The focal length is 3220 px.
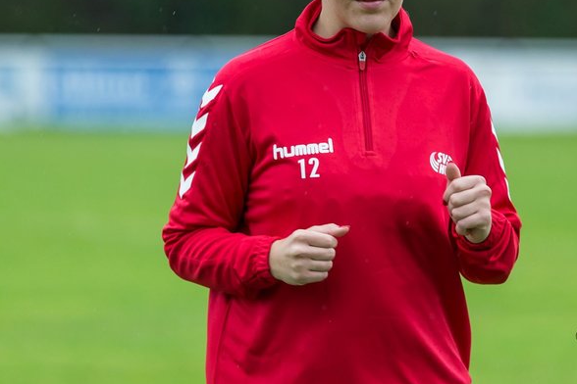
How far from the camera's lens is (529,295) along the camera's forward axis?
23.8 meters

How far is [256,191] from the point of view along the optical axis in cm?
773

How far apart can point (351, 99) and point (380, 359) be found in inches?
25.0

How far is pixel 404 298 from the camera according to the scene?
7590 millimetres

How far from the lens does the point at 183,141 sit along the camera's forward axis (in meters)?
47.1

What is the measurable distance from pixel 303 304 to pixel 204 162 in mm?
434

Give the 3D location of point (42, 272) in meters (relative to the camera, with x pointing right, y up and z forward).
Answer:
(-1.92, -0.63, 25.23)

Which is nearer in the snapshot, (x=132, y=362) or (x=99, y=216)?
(x=132, y=362)

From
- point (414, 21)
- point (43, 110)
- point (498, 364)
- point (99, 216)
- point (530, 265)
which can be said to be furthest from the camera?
point (414, 21)

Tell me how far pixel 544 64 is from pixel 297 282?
151 feet

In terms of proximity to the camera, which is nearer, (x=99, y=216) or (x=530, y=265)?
(x=530, y=265)

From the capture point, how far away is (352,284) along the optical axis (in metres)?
7.49

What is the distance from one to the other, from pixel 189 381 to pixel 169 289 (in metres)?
5.97

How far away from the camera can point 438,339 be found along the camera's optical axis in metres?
7.75

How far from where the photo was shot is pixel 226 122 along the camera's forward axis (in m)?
7.67

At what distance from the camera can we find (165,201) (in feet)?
109

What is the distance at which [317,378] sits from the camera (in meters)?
7.49

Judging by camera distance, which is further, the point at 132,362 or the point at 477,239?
the point at 132,362

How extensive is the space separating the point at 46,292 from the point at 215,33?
172ft

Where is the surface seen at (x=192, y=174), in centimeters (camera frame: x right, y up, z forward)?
(-23, 4, 777)

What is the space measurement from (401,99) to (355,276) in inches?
19.4

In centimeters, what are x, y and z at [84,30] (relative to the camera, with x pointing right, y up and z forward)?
(-483, 383, 7634)

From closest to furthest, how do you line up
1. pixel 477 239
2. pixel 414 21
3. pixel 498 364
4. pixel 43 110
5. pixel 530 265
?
pixel 477 239, pixel 498 364, pixel 530 265, pixel 43 110, pixel 414 21
